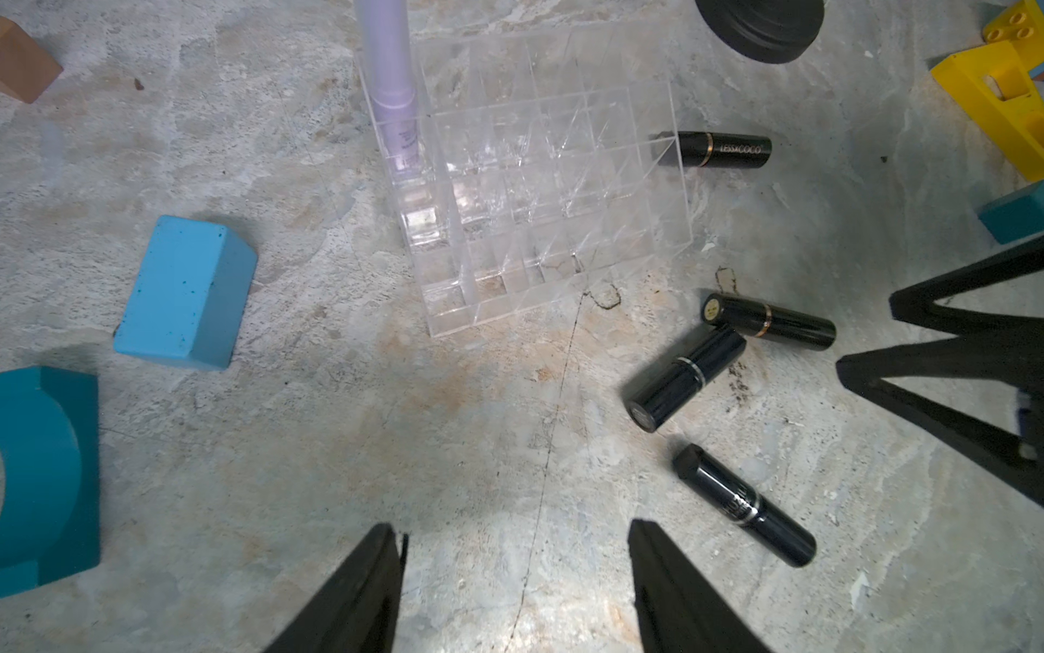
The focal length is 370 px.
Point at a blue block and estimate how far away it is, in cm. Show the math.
Position in the image: (186, 293)
Endpoints: (168, 364), (206, 222)
Span in the image = sqrt((206 - 168)^2 + (364 - 222)^2) = 147 px
Physical span ≈ 5.8 cm
Distance from the camera = focal length * physical span / span in the image = 370 * 5.8 / 147 = 14.6 cm
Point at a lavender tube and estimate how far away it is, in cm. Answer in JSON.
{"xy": [391, 86], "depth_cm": 13.7}
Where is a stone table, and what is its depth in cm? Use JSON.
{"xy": [451, 451], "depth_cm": 18.3}
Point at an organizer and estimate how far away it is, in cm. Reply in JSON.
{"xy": [544, 186], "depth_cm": 22.8}
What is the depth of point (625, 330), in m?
0.217
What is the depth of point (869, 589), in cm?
20.7
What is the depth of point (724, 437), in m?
0.212
